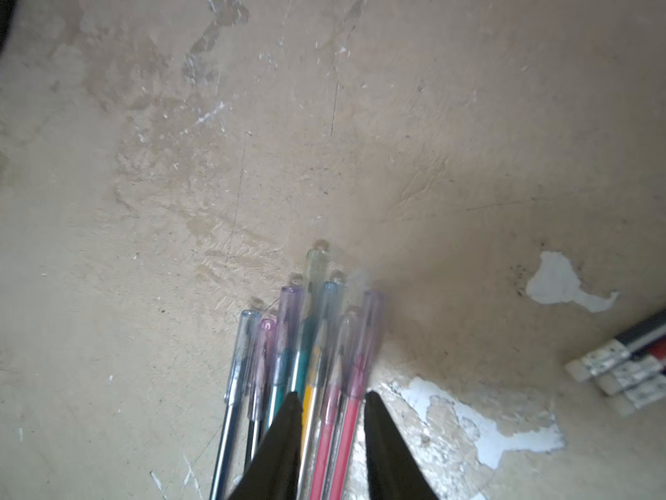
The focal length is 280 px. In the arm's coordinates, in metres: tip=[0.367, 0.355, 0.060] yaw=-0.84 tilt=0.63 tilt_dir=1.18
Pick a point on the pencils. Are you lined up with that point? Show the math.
Pencils: pixel (349, 428)
Spot straight below the gripper: (356, 373)
Offset right in the picture ≈ -0.004 m
Offset up in the picture ≈ -0.024 m
Picture right, in the arm's axes = (cos(yaw), sin(yaw)) = (cos(-0.84), sin(-0.84)) = (0.667, -0.745)
Picture up, in the arm's axes = (-sin(yaw), cos(yaw)) = (0.745, 0.667)
Move = offset right × picture right + offset up × picture up = -0.004 × (0.667, -0.745) + (-0.024) × (0.745, 0.667) = (-0.021, -0.013) m
New position = tip + move = (0.367, 0.355) + (-0.021, -0.013) = (0.346, 0.342) m
Length of the move = √((-0.021)² + (-0.013)²) = 0.025 m
Lined up (within 0.02 m)? 0.025 ≥ 0.02, so no
